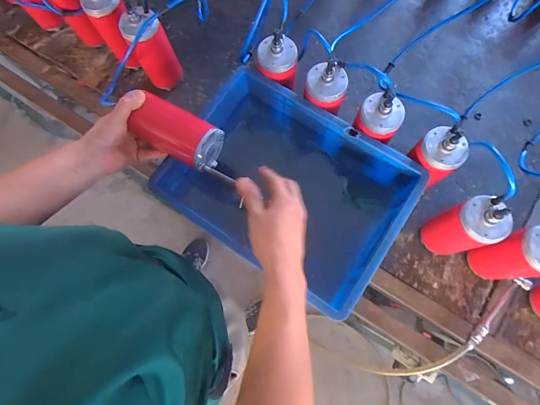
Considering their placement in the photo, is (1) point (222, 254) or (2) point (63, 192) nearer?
(2) point (63, 192)

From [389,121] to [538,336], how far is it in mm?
494

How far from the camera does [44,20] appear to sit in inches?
30.42

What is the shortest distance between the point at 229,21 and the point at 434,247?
70.8 centimetres

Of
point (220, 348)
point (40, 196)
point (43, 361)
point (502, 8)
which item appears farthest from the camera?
point (502, 8)

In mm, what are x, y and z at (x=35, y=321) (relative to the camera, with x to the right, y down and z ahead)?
(-162, 82, 223)

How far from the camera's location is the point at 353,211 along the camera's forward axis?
758 mm

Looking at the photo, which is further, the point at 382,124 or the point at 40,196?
the point at 382,124

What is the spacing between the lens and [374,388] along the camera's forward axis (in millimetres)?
1263

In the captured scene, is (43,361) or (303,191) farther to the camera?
(303,191)

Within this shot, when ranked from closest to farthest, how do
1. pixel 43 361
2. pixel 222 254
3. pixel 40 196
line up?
pixel 43 361, pixel 40 196, pixel 222 254

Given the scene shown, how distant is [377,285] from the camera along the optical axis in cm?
63.5

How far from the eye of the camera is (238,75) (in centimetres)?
60.3

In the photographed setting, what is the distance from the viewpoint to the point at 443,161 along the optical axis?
522 millimetres

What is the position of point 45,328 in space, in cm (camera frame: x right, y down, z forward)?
(-15.6, 8.7, 22.6)

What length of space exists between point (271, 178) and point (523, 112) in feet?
2.064

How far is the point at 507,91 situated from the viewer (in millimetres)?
720

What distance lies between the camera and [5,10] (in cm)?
82.0

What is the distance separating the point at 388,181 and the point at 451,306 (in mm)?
271

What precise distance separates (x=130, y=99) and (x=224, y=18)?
0.446 meters

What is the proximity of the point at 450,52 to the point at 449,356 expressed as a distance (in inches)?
25.90

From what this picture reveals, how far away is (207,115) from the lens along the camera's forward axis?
0.600 meters

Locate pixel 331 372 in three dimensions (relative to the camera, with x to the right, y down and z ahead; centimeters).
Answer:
(24.9, 68.7, 130.9)
